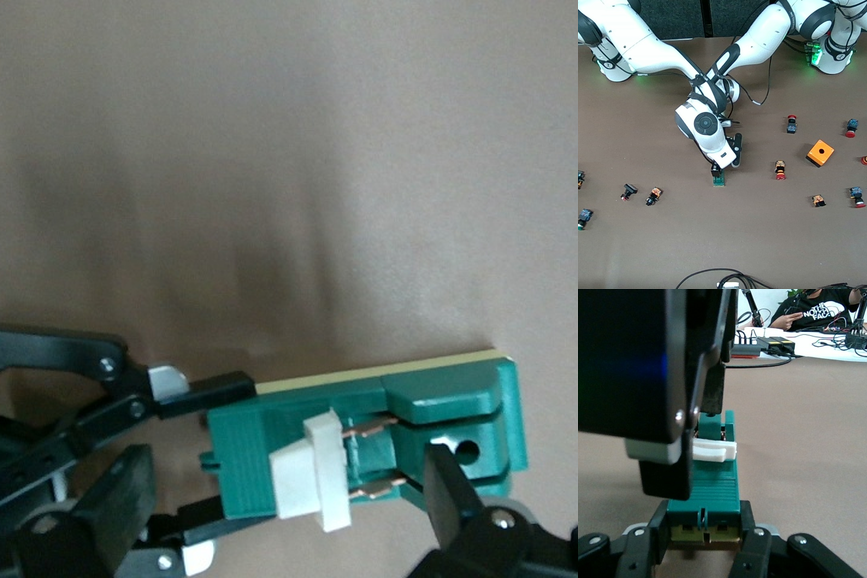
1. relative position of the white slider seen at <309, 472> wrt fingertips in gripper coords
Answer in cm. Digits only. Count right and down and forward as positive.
(0.8, 0.0, -0.8)
